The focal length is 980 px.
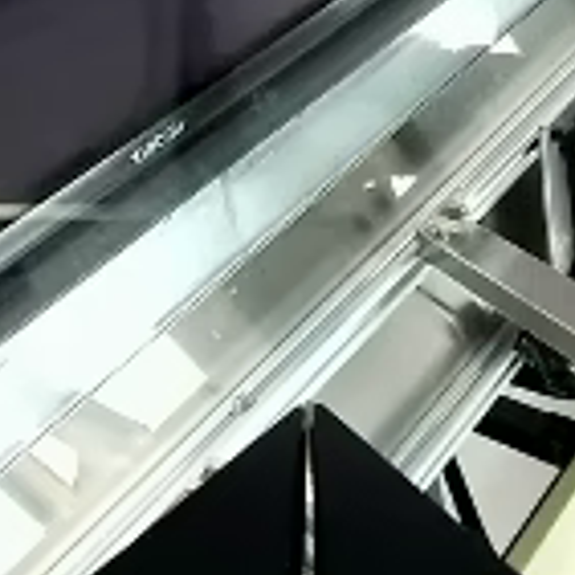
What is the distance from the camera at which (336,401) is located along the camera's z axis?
19.07 inches

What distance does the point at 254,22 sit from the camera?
0.392m

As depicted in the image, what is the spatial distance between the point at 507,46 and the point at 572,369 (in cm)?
20.6

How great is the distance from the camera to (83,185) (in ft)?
1.148

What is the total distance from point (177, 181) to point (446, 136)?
0.617ft

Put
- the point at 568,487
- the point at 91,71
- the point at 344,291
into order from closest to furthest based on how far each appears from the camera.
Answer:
the point at 91,71, the point at 344,291, the point at 568,487

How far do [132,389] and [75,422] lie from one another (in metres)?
0.029

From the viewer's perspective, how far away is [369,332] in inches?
18.25

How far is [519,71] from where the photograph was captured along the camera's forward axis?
1.829ft

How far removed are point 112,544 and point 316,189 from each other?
176mm

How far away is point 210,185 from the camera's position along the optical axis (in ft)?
1.286

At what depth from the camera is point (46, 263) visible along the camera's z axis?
1.130 feet

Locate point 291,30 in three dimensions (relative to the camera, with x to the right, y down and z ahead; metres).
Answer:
(0.002, -0.107, 0.410)

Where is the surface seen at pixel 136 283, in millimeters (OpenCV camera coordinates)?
(-58, -2, 378)

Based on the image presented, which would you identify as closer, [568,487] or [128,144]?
[128,144]

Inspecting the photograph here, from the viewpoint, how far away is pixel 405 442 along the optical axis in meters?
0.548

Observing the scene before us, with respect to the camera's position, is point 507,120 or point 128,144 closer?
point 128,144

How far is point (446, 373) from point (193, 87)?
269 mm

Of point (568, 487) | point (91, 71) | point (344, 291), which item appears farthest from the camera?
point (568, 487)

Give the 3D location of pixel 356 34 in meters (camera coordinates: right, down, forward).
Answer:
(0.031, -0.114, 0.441)

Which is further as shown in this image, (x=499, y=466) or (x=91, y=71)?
(x=499, y=466)

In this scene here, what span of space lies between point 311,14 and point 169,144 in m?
0.093

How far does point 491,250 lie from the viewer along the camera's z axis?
465 millimetres
